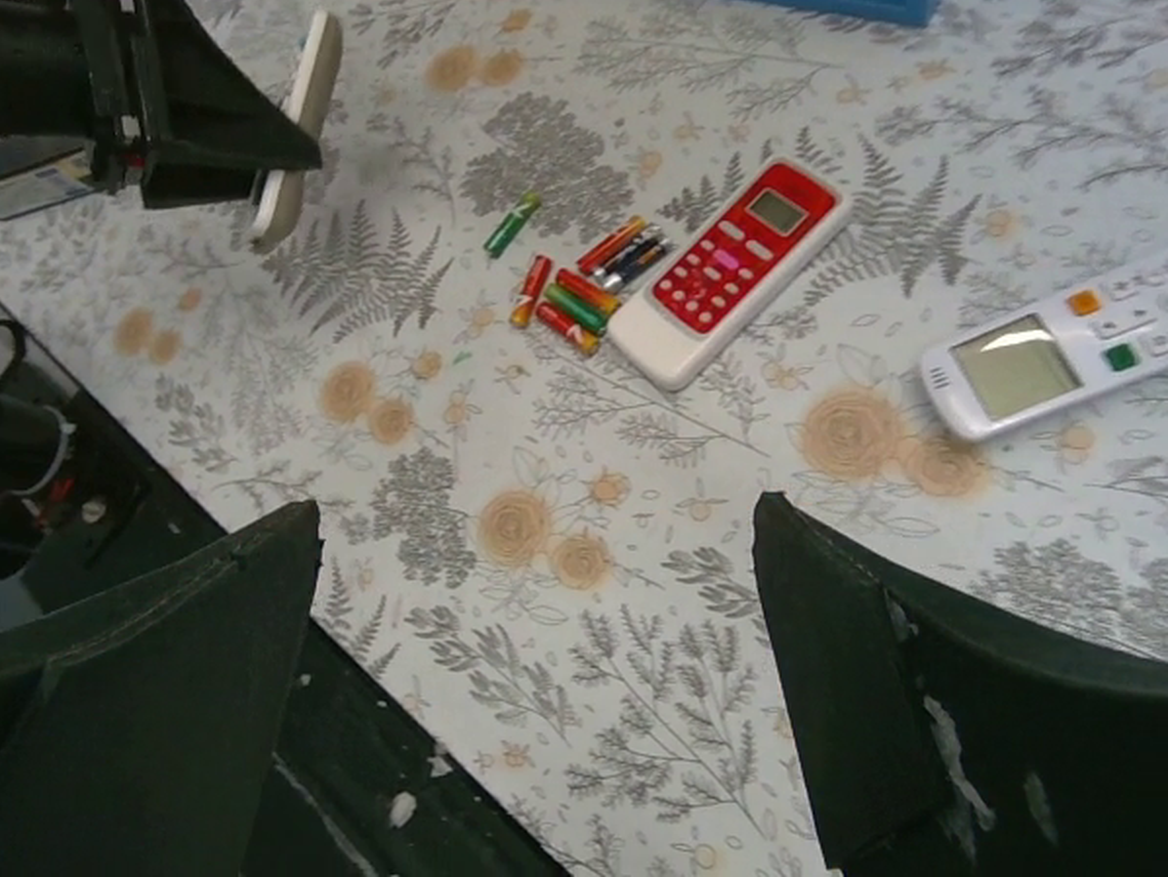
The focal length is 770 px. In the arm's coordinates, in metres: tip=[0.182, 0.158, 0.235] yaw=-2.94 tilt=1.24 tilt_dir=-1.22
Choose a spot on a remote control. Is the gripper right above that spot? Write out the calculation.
Remote control: pixel (1092, 338)
Going straight down, the gripper lands at: (747, 614)
Gap right in the image ≈ 0.149 m
Gap up in the image ≈ 0.101 m
Image right, in the arm's axes = (cos(yaw), sin(yaw)) = (cos(-2.94), sin(-2.94)) = (-0.980, -0.200)
Image up, in the arm's axes = (-sin(yaw), cos(yaw)) = (0.200, -0.980)
Move = gap right · image right + gap up · image up = 0.149 · (-0.980, -0.200) + 0.101 · (0.200, -0.980) = (-0.126, -0.129) m
New position = tip + move = (0.182, 0.158) + (-0.126, -0.129) = (0.056, 0.029) m
Distance to move = √((-0.126)² + (-0.129)²) = 0.180 m
Lined up (within 0.02 m)? 0.180 ≥ 0.02, so no
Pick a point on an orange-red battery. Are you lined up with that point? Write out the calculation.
Orange-red battery: pixel (549, 315)
Going straight down, the gripper lands at: (747, 614)
Gap right in the image ≈ -0.092 m
Gap up in the image ≈ 0.162 m
Image right, in the arm's axes = (cos(yaw), sin(yaw)) = (cos(-2.94), sin(-2.94)) = (-0.980, -0.200)
Image up, in the arm's axes = (-sin(yaw), cos(yaw)) = (0.200, -0.980)
Move = gap right · image right + gap up · image up = -0.092 · (-0.980, -0.200) + 0.162 · (0.200, -0.980) = (0.123, -0.140) m
New position = tip + move = (0.182, 0.158) + (0.123, -0.140) = (0.305, 0.018) m
Distance to move = √(0.123² + (-0.140)²) = 0.186 m
Lined up (within 0.02 m)? 0.186 ≥ 0.02, so no
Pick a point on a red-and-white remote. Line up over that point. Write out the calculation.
Red-and-white remote: pixel (758, 243)
Going straight down, the gripper lands at: (747, 614)
Gap right in the image ≈ 0.023 m
Gap up in the image ≈ 0.176 m
Image right, in the arm's axes = (cos(yaw), sin(yaw)) = (cos(-2.94), sin(-2.94)) = (-0.980, -0.200)
Image up, in the arm's axes = (-sin(yaw), cos(yaw)) = (0.200, -0.980)
Move = gap right · image right + gap up · image up = 0.023 · (-0.980, -0.200) + 0.176 · (0.200, -0.980) = (0.013, -0.177) m
New position = tip + move = (0.182, 0.158) + (0.013, -0.177) = (0.195, -0.019) m
Distance to move = √(0.013² + (-0.177)²) = 0.177 m
Lined up to begin with (within 0.02 m)? 0.177 ≥ 0.02, so no
